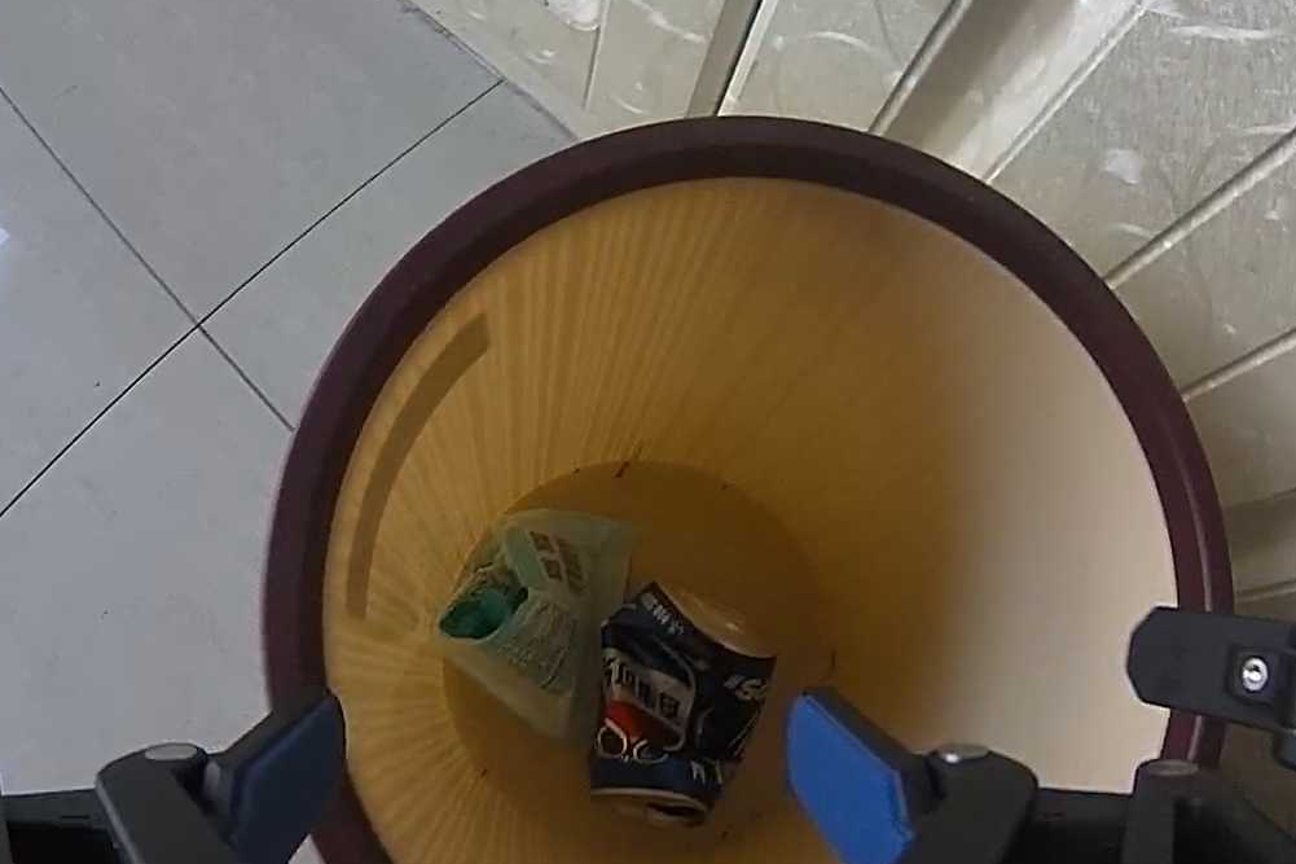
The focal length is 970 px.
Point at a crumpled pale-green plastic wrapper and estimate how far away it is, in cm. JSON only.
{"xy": [537, 609], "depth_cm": 41.2}
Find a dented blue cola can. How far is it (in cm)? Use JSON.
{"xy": [679, 707], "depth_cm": 42.1}
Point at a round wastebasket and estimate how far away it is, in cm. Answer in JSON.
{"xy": [1191, 473], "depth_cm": 22.4}
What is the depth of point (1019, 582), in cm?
30.2
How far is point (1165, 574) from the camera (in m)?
0.23
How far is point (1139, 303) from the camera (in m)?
0.27
